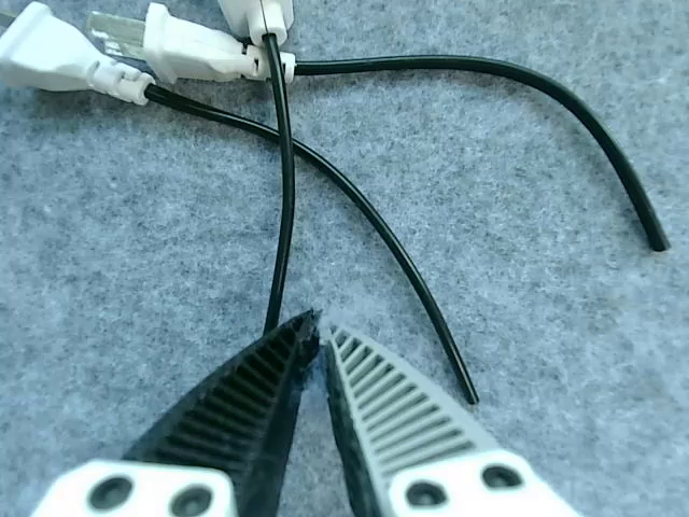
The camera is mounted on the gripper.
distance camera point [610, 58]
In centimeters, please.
Roughly 13.4cm.
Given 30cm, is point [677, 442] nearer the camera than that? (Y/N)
Y
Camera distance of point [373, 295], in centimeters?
About 13.1cm.
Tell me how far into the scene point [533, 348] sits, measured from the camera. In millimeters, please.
It's about 130mm away.
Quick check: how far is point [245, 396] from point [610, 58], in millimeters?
Best guess: 129mm.
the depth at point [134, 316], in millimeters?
The camera is 133mm from point [134, 316].
